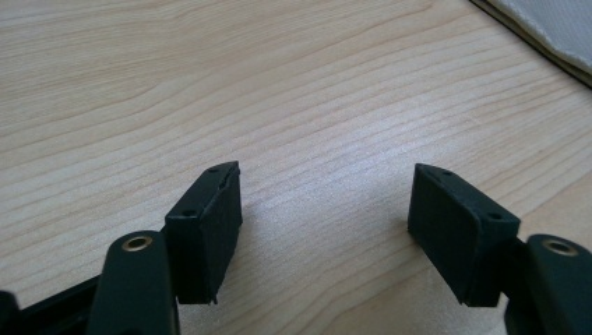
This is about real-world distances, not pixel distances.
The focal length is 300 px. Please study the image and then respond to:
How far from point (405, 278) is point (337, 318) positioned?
2.6cm

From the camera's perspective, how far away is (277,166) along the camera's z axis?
11.9 cm

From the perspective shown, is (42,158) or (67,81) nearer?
(42,158)

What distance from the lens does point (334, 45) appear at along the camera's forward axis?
15.6cm

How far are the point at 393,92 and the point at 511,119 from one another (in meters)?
0.052

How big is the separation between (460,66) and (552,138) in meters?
0.051

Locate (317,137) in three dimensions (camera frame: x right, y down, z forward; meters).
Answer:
(0.009, -0.013, 0.126)

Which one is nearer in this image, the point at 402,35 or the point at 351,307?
the point at 351,307

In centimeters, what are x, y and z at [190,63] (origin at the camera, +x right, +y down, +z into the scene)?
(-5.2, -5.1, 14.9)

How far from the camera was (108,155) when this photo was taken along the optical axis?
0.121 meters

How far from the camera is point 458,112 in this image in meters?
0.133

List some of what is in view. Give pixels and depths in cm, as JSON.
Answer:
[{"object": "cloth", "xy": [552, 27], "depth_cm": 15.7}]

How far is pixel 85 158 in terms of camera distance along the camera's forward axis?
12.1 centimetres

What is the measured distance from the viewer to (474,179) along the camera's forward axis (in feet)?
0.382

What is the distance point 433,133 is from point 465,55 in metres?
0.057

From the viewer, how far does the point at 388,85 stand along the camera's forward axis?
0.141 meters

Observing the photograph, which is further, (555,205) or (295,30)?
(295,30)

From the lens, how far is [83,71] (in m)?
0.146
